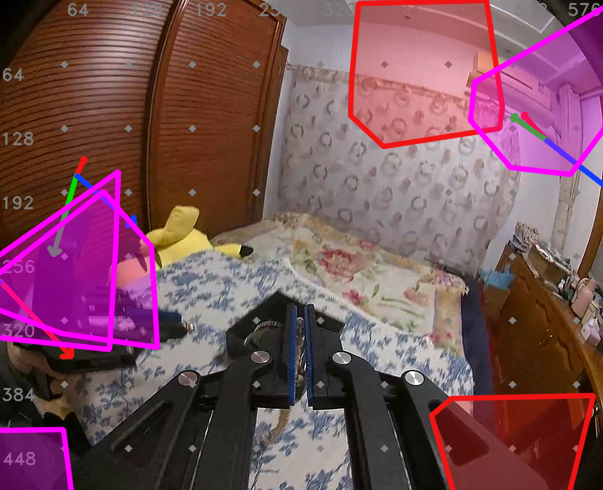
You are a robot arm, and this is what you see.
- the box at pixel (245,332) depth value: 335 millimetres
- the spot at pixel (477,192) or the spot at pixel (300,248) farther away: The spot at pixel (477,192)
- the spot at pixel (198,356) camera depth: 302 millimetres
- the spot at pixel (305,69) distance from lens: 1776 millimetres
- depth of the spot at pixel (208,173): 1050 millimetres
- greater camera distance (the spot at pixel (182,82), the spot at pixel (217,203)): The spot at pixel (217,203)
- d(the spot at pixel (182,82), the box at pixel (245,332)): 973 millimetres
